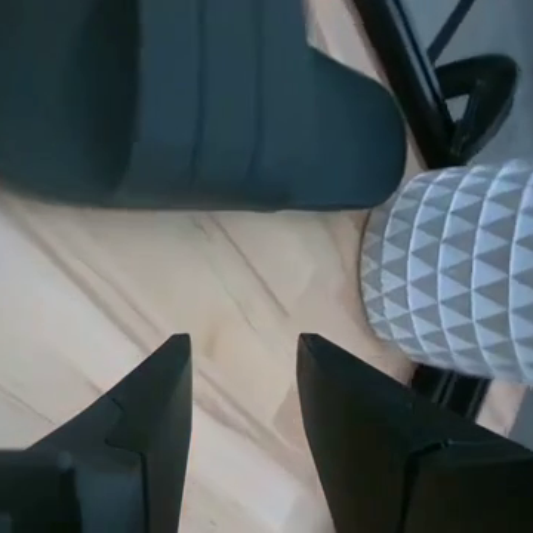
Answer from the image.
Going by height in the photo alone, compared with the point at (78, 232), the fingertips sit lower.
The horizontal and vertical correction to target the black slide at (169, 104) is 2.1 centimetres to the left and 5.0 centimetres up.
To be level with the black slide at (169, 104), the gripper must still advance 7.2 centimetres.
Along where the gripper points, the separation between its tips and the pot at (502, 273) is 13.0 centimetres.
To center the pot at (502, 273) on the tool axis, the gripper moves 14.2 centimetres to the right and 3.2 centimetres down.
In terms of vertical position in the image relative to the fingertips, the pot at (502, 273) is further up.
